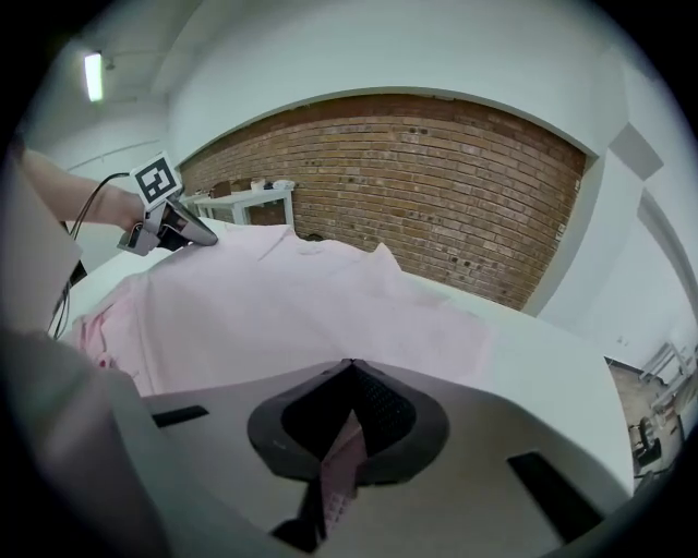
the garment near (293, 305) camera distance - 0.154 meters.
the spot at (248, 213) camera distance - 1.643 meters.
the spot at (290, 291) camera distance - 0.171 meters.
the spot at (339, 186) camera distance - 1.130 meters.
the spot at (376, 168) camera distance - 0.959 meters.
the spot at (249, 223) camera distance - 1.710 meters.
